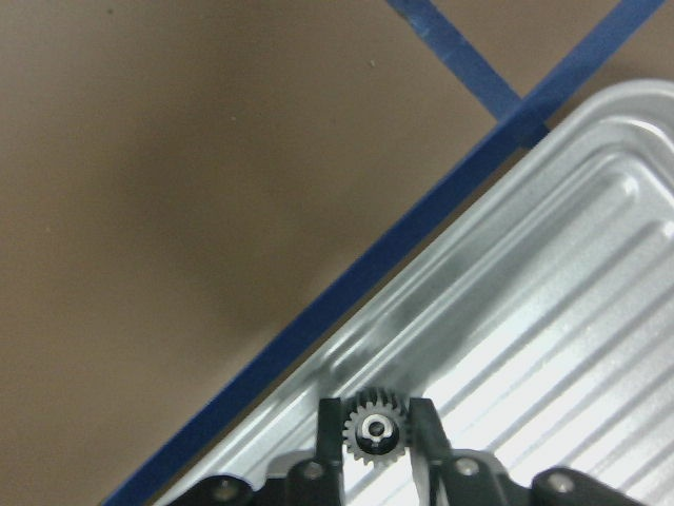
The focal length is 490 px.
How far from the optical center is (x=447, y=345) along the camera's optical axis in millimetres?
160

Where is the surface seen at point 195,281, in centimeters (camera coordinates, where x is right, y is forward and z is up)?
(-4.9, 16.1, -1.1)

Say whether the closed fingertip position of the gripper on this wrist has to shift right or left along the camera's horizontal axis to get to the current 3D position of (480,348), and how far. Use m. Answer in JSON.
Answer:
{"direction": "right", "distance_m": 0.034}

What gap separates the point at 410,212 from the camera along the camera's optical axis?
0.158 meters

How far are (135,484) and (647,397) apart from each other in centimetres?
17.5

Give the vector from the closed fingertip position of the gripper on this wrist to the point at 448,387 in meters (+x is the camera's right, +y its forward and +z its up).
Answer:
(0.024, 0.001, 0.015)

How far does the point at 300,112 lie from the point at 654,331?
0.444ft

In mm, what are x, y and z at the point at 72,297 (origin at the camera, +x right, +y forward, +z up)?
(-91, 163, -16)

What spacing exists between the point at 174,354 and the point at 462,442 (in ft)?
0.332

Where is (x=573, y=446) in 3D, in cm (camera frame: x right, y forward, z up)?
(7.7, 16.3, -6.6)

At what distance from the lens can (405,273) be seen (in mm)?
157

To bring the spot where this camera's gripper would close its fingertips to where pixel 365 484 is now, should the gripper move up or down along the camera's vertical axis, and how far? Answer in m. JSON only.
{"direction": "down", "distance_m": 0.019}

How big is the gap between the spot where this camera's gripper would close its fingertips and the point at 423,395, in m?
0.020

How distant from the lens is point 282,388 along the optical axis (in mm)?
161

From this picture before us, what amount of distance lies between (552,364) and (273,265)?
0.097 metres

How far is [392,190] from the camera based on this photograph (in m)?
0.157

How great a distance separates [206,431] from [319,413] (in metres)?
0.045

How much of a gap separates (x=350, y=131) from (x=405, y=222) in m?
0.035

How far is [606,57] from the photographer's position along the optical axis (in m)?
0.153

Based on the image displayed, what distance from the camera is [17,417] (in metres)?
0.167

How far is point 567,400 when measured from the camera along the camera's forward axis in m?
0.161

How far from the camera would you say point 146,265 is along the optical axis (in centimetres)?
16.1
